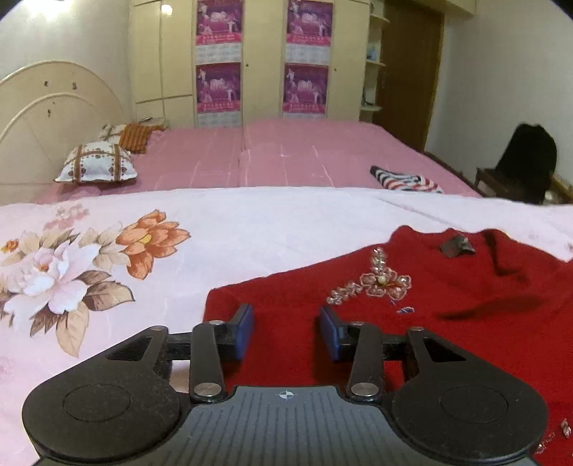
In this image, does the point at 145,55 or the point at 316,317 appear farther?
the point at 145,55

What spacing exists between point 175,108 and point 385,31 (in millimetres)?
2234

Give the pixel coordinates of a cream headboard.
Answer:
[53,107]

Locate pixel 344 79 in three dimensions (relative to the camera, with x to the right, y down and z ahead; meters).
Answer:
(0.511, -1.493, 1.977)

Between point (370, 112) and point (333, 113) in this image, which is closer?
point (333, 113)

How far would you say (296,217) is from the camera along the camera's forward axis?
24.6cm

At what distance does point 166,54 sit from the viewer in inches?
62.39

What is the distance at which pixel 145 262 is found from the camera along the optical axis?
0.617 ft

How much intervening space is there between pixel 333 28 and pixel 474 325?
243.5cm

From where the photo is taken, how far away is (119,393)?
0.05 metres

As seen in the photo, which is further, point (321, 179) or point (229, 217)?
point (321, 179)

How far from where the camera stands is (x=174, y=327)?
0.15m

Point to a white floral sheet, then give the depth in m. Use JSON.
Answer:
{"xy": [250, 222], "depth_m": 0.234}

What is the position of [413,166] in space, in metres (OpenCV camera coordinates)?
(0.564, -0.373, 1.063)

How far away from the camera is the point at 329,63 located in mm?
1866

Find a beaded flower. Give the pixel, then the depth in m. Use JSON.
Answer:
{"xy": [383, 281], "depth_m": 0.178}

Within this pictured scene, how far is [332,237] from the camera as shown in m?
0.23

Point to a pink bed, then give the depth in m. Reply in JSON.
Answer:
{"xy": [286, 157], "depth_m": 1.005}

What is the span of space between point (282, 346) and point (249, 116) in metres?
2.31

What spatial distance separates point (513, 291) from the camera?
0.17 m

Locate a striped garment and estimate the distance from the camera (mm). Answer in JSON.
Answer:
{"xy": [404, 181], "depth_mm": 886}

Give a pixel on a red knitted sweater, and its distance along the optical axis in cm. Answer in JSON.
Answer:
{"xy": [447, 322], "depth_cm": 14.1}

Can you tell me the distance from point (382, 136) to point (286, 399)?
1.70 metres
